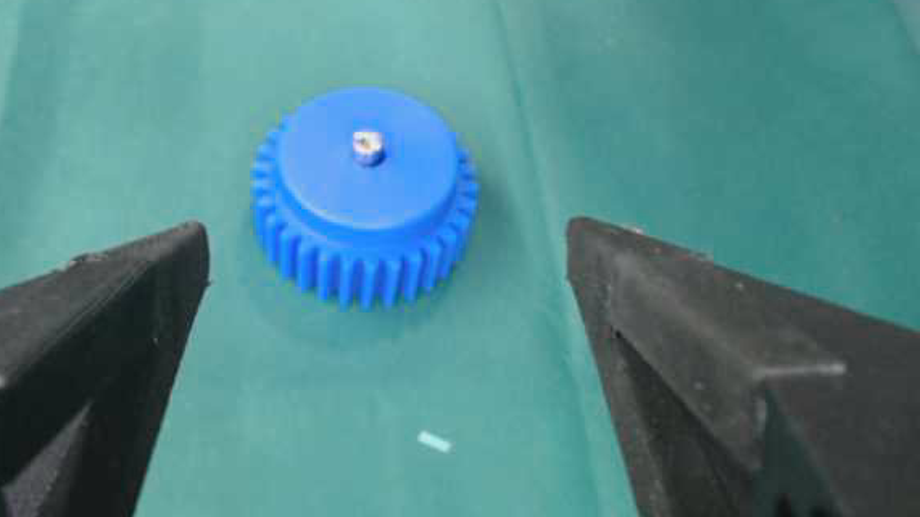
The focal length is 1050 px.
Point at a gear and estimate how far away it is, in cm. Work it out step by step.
Position in the image: (363, 179)
Edges: (253, 198), (477, 198)
Apparent size = 477 − 253 = 224 px
Real size ≈ 9.1 cm
Distance = focal length × real size ÷ apparent size = 1050 × 9.1 ÷ 224 = 42.7 cm
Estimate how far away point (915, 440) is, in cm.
8.0
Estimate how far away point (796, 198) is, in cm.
47.6
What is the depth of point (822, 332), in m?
0.10
